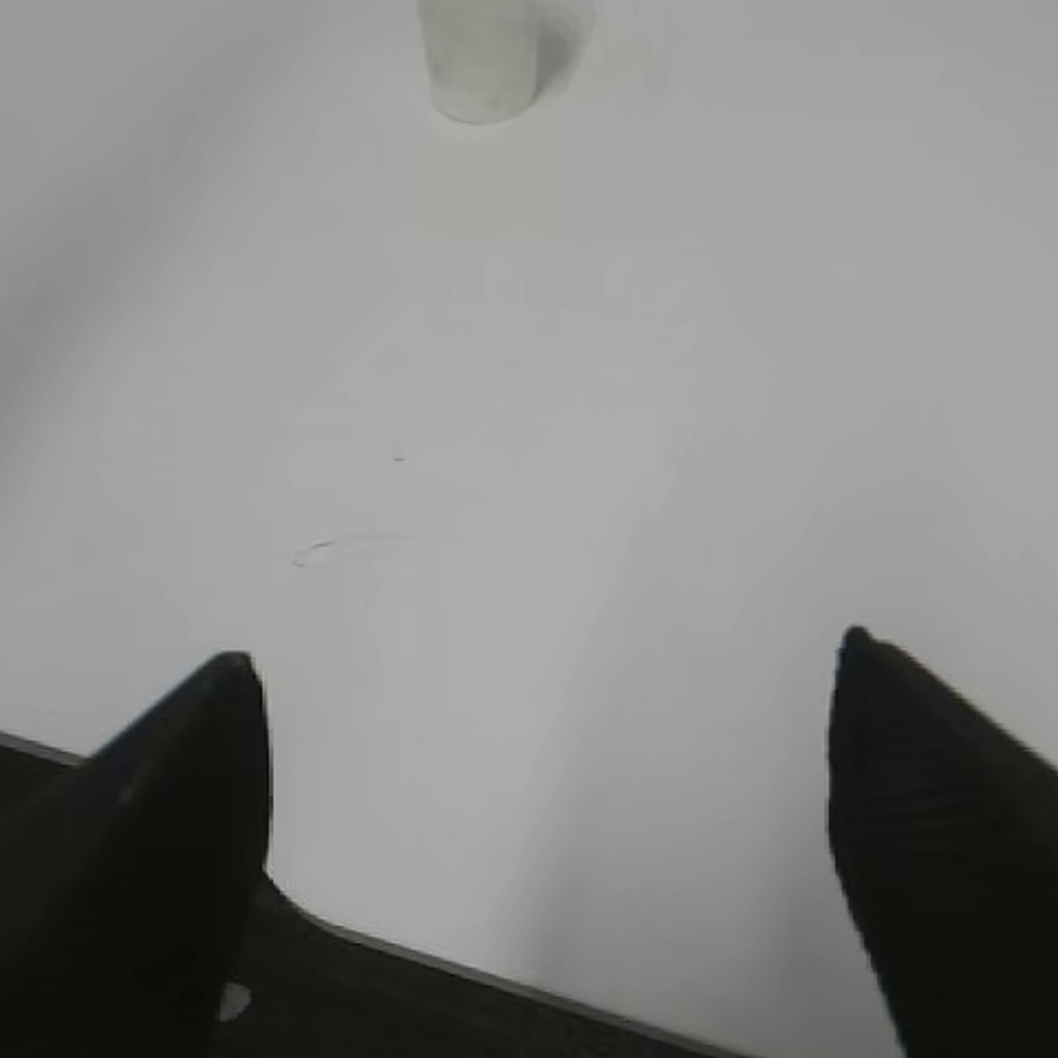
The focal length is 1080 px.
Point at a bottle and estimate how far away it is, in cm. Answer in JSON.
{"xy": [483, 42], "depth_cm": 49.4}
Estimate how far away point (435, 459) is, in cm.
41.0
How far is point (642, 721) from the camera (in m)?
0.349
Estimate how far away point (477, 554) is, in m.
0.385
